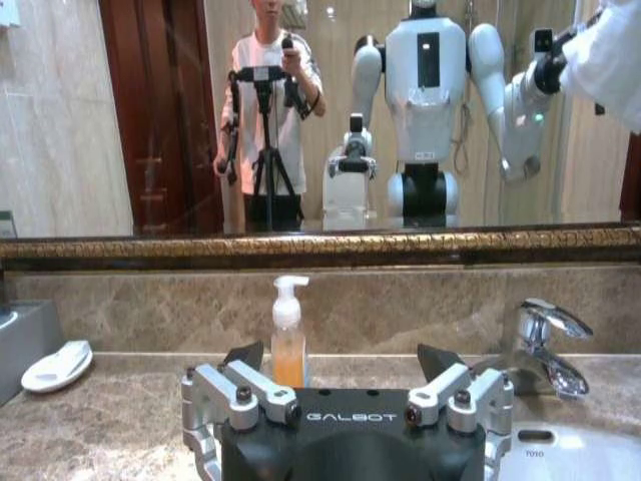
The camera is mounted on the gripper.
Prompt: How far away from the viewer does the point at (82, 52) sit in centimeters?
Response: around 104.5 cm

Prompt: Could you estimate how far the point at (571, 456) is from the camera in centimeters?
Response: around 42.8 cm

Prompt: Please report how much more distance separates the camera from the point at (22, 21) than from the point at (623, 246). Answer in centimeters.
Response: around 34.0 cm

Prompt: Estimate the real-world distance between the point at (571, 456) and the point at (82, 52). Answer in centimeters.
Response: around 143.4 cm

